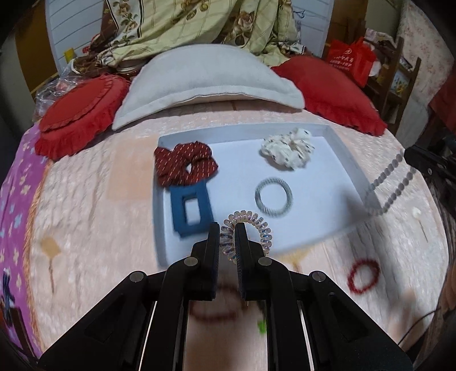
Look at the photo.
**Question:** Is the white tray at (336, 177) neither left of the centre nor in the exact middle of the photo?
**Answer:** Yes.

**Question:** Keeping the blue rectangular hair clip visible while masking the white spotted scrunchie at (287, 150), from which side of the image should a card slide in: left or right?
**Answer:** Right.

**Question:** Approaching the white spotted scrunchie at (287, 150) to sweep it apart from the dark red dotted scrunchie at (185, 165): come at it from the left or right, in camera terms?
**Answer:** Left.

